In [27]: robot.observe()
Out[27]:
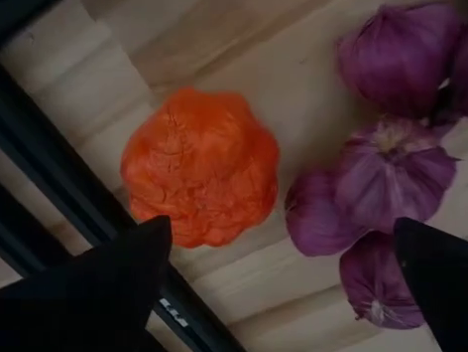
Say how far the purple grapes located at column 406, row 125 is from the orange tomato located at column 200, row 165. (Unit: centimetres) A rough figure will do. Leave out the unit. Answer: 9
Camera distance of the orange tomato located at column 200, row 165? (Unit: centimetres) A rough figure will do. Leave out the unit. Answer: 13
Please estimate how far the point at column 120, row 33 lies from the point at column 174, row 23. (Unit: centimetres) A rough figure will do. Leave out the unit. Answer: 3
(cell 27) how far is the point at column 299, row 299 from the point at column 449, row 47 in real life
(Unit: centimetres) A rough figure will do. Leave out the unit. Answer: 18
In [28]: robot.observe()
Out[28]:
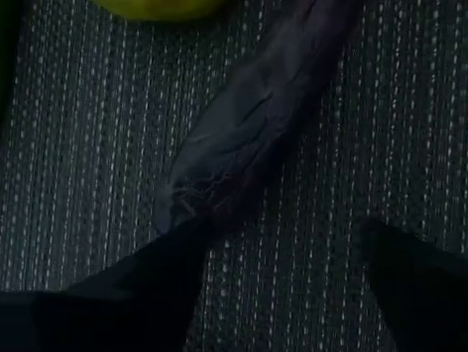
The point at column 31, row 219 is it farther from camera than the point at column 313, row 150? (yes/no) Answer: Yes.
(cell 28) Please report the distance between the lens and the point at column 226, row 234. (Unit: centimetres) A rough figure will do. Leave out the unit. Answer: 14
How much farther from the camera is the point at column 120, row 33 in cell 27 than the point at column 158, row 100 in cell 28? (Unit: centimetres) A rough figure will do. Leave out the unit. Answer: 2
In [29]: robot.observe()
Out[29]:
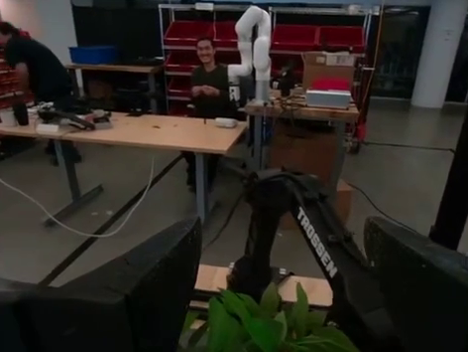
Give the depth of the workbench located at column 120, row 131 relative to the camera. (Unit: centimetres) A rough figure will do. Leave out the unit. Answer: 252
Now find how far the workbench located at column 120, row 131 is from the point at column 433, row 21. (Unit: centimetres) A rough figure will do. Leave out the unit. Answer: 514
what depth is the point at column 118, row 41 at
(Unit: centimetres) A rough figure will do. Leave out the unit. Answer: 489
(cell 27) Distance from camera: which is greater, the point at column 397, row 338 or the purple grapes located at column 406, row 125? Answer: point at column 397, row 338
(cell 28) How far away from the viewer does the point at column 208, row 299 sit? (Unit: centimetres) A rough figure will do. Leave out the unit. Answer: 14
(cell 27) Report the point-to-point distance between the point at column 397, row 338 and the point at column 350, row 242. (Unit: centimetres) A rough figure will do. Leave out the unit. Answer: 14
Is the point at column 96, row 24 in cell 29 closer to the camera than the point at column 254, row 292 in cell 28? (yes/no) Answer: No.
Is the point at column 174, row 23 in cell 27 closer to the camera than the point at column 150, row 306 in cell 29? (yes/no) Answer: No.
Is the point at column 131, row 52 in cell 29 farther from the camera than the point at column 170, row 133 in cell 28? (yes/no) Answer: Yes.
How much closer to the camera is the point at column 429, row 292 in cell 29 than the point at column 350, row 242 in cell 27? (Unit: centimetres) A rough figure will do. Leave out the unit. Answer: 9
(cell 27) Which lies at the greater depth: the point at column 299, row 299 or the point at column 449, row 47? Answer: point at column 299, row 299
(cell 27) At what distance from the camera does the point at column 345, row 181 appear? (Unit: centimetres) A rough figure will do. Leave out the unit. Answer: 14
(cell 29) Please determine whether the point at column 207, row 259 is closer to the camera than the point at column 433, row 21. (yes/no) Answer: Yes.
